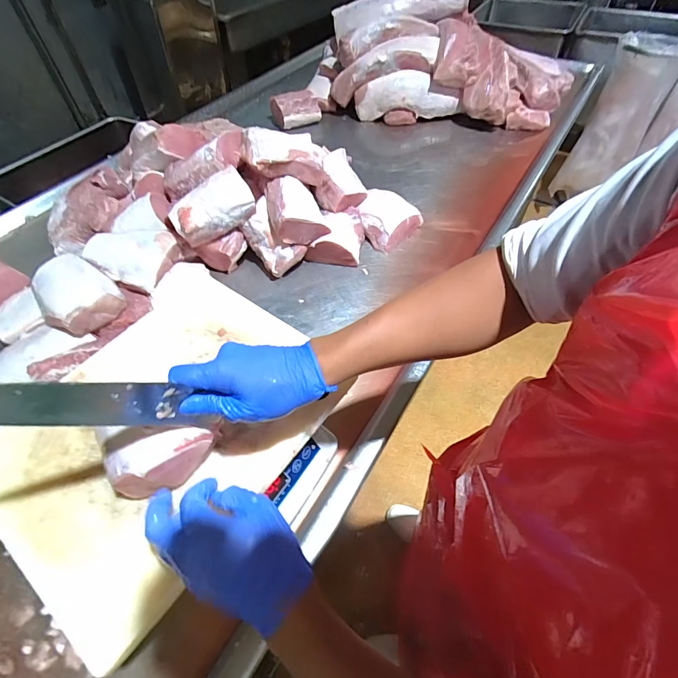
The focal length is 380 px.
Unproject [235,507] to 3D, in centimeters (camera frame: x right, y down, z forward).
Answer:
(-9.0, 14.6, 32.7)

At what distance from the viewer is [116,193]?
92.4 cm

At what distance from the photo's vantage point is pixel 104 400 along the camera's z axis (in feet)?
1.008

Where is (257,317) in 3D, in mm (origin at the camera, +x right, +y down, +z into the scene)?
(-117, -31, 540)

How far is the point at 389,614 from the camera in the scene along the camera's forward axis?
3.675 ft

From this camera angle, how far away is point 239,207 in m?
0.783

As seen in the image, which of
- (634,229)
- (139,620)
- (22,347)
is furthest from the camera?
(22,347)

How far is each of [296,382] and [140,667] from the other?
0.423m

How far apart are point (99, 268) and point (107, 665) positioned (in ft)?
2.141

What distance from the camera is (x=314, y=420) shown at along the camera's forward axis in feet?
1.456

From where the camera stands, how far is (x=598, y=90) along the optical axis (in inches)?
73.73

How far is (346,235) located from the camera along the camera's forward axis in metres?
0.869

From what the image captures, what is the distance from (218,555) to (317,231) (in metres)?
0.647

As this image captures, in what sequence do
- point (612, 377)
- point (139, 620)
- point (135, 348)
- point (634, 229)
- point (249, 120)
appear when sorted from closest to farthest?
point (612, 377)
point (634, 229)
point (139, 620)
point (135, 348)
point (249, 120)

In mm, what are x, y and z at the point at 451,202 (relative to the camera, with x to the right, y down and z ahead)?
(300, -364, 1005)

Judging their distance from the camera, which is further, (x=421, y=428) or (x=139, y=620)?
(x=421, y=428)

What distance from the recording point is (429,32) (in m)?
1.261

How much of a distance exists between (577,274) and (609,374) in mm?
120

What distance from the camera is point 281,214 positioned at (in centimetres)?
75.9

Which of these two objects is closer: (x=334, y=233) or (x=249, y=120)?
(x=334, y=233)

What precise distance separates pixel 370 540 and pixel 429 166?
122.1cm

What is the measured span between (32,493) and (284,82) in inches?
71.15

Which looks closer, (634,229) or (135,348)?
(634,229)
